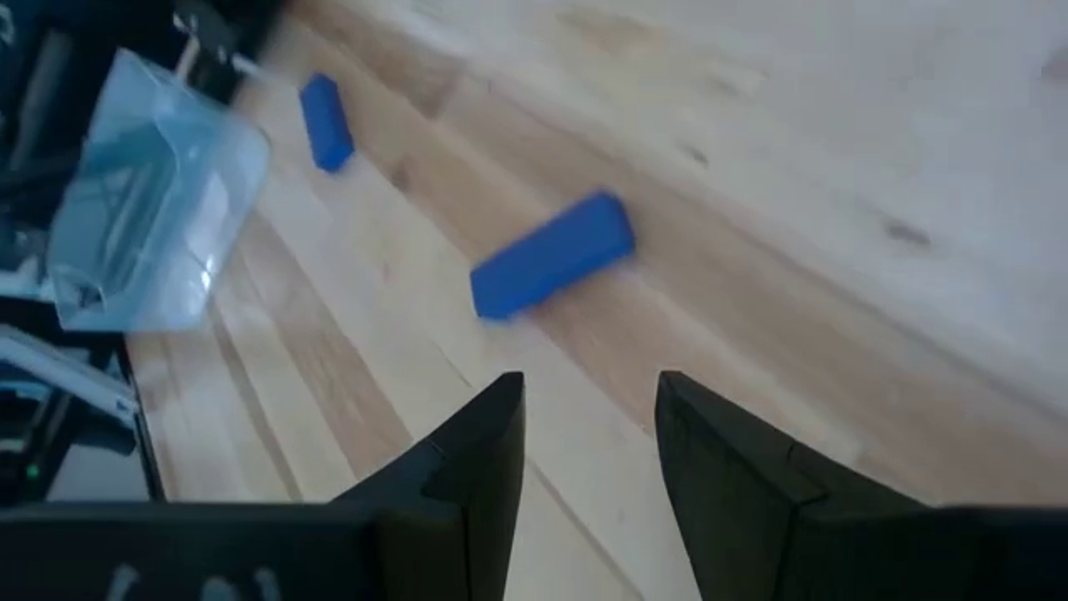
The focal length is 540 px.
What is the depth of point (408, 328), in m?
0.289
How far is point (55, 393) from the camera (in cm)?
55.6
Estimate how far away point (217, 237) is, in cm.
43.0
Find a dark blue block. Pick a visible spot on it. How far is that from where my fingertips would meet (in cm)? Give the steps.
Where the fingertips would meet: at (592, 396), depth ~ 10.9 cm
Dark blue block: at (588, 236), depth ~ 21.3 cm
Forward = object depth - fingertip depth = 21.3 - 10.9 = 10.4 cm
Right of the fingertips ~ 0.8 cm
Down from the fingertips ~ -4.5 cm
Total distance = sqrt(forward**2 + right**2 + down**2) = sqrt(10.4**2 + 0.8**2 + (-4.5)**2) = 11.4 cm
